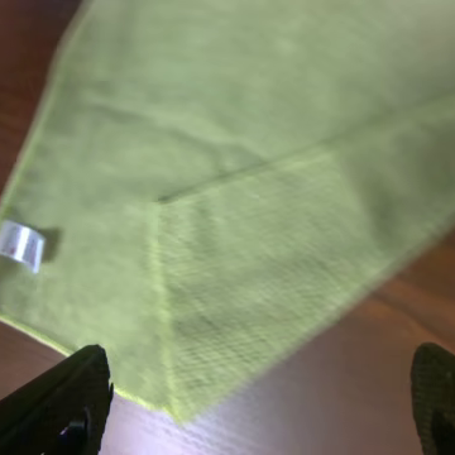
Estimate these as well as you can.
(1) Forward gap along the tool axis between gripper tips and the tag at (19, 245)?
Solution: roughly 0.158 m
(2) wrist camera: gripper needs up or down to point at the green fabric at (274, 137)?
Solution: up
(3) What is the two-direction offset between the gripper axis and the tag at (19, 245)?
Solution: left 0.151 m and down 0.048 m
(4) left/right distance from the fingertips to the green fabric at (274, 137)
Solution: right 0.010 m
